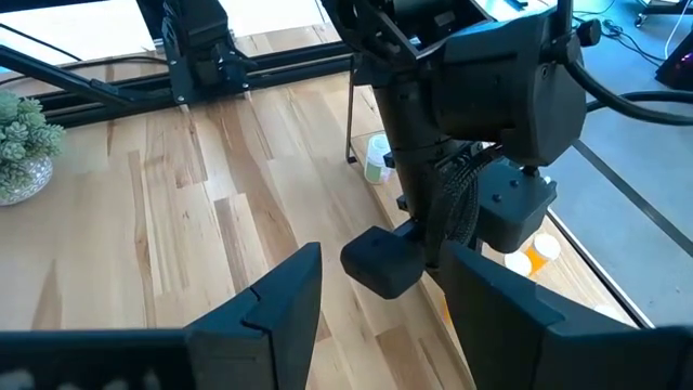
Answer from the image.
(1) If the white cap at [547, 247] were nudged slightly rightward in the image, would it get farther sideways from the bottle at [376, 172]? Return JSON.
Solution: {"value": "yes"}
(2) To get the white cap at [547, 247] sliding toward the bottle at [376, 172], which side of it do I hit, right or left, camera view? Return JSON.
Solution: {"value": "right"}
